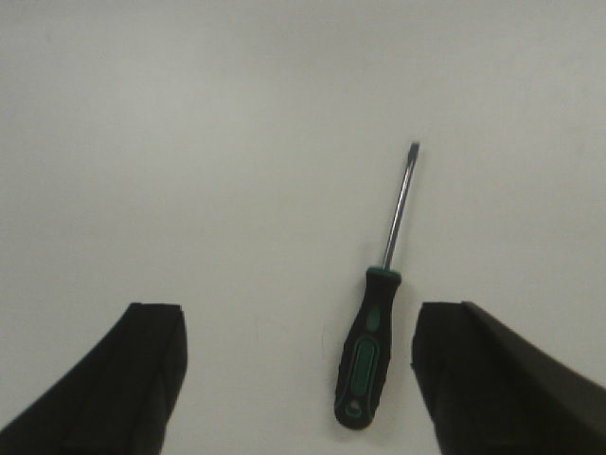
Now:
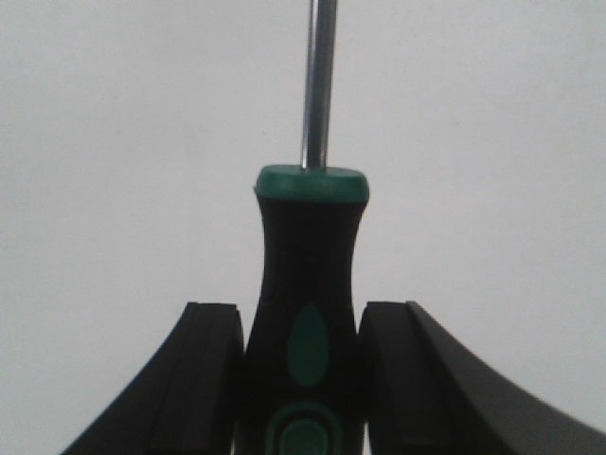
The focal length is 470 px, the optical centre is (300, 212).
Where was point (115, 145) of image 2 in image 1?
[223, 195]
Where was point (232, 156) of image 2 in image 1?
[303, 207]
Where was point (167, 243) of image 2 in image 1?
[249, 267]
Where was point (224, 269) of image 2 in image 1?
[289, 290]
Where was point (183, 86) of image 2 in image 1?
[274, 157]
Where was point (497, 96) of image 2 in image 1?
[510, 173]
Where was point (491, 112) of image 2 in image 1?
[505, 185]
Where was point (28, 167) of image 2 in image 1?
[163, 206]
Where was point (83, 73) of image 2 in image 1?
[209, 145]
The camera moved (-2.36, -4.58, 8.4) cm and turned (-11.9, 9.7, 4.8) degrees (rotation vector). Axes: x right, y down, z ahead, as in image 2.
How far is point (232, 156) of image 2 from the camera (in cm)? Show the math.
In image 1: (303, 207)
Lens distortion: small
With the camera's turn undone = (303, 207) rotated by (11.9, -9.7, -4.8) degrees = (217, 110)
Parallax in y = 110 - 156 = -46 px
Pixels from centre = 110 - 212 = -102 px
Depth = (focal length * move down - pixels from centre * move ahead) / parallax = (470 * (-4.58) - (-102) * 8.4) / (-46) = (-2152.6 - (-856.8)) / (-46) = -1295.8 / (-46) = 28.2 cm
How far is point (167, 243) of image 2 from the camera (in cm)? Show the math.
In image 1: (249, 267)
Lens distortion: small
With the camera's turn undone = (249, 267) rotated by (11.9, -9.7, -4.8) degrees = (167, 177)
Parallax in y = 177 - 243 = -66 px
Pixels from centre = 177 - 212 = -35 px
Depth = (focal length * move down - pixels from centre * move ahead) / parallax = (470 * (-4.58) - (-35) * 8.4) / (-66) = (-2152.6 - (-294)) / (-66) = -1858.6 / (-66) = 28.2 cm
